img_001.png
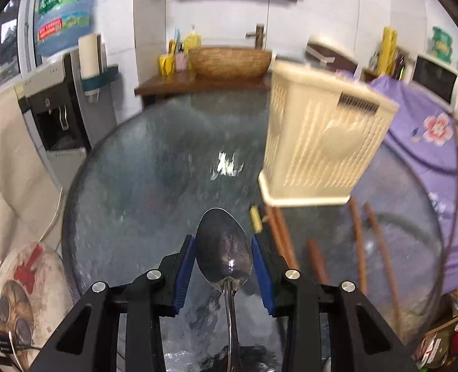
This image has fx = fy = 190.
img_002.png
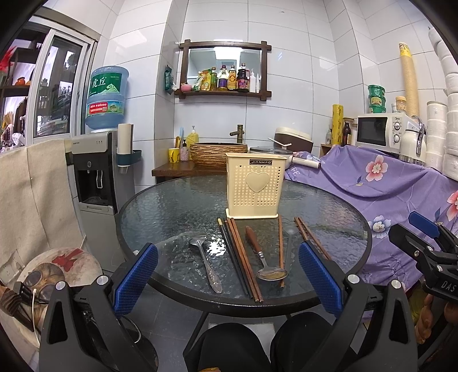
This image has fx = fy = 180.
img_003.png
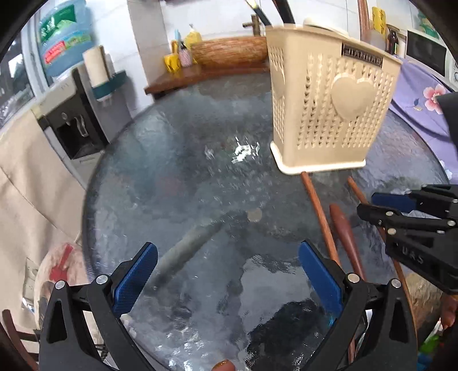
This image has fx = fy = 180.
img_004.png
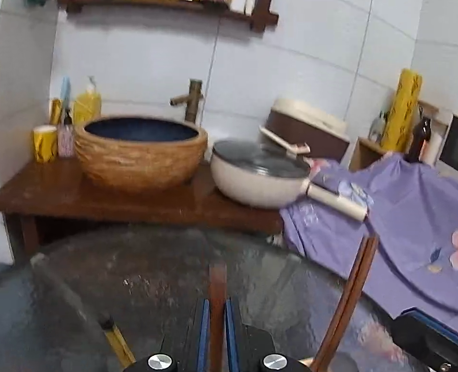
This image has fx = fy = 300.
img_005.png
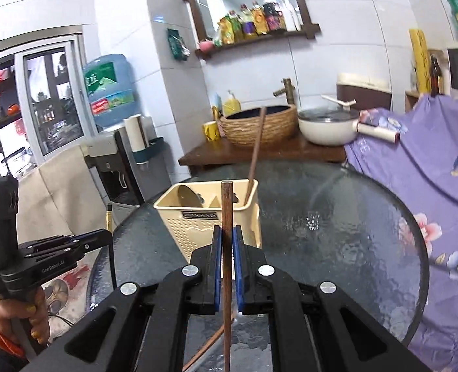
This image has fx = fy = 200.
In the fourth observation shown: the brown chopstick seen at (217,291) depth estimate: 10.9 cm
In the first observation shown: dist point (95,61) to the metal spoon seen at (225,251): 74.8 cm
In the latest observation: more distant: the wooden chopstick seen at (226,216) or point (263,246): point (263,246)
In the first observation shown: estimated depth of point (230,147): 32.4 cm
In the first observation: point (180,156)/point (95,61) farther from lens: point (95,61)
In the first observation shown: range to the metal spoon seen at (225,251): 10.9 cm
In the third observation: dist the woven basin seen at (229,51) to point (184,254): 73.1 cm
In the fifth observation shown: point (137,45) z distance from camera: 81.7 cm
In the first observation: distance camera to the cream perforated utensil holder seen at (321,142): 16.8 cm
